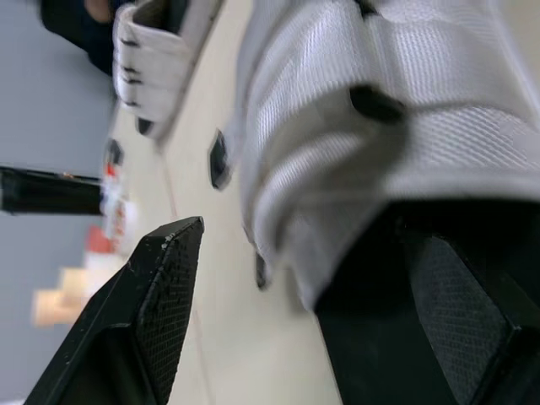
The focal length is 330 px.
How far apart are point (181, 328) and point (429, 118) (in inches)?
2.97

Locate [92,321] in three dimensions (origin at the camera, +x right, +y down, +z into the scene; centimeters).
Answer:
(-3.2, 2.1, 5.9)

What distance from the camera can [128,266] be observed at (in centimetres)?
6.9

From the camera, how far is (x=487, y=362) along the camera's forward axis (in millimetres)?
61

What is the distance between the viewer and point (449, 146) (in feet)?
0.232

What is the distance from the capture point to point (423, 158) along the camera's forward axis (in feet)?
0.236

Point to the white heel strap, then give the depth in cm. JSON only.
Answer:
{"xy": [396, 126], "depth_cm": 7.3}

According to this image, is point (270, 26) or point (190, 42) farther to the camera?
point (190, 42)

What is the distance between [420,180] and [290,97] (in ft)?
0.110

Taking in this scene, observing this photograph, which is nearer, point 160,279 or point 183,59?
point 160,279

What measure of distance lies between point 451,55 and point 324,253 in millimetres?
63

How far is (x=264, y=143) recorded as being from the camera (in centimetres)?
7.6

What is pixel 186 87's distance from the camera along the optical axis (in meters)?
0.389

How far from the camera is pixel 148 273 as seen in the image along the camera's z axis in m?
0.067

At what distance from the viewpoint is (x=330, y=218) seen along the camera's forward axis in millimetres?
90

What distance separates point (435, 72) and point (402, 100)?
0.47 inches

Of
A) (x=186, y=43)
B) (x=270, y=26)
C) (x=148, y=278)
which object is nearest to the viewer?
(x=148, y=278)

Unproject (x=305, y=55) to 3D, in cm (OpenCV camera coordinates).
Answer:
(0.7, -3.2, 7.2)
